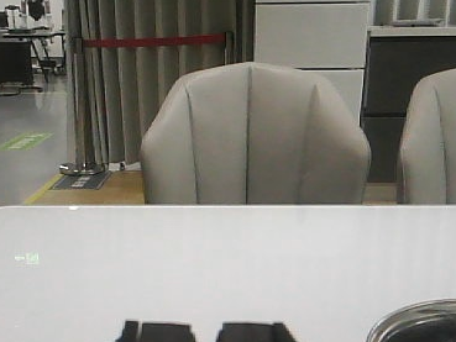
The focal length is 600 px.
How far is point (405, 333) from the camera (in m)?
0.38
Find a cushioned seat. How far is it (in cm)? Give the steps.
Pixel: (247, 132)
Endpoints: (146, 133), (362, 133)
Size in the image = 362 - 146 = 216 px
Physical size ≈ 44.5 cm
Distance from the camera = focal length · physical size / size in the image = 600 · 44.5 / 216 = 123.6 cm
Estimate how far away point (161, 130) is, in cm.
126.3
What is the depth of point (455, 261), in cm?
70.3
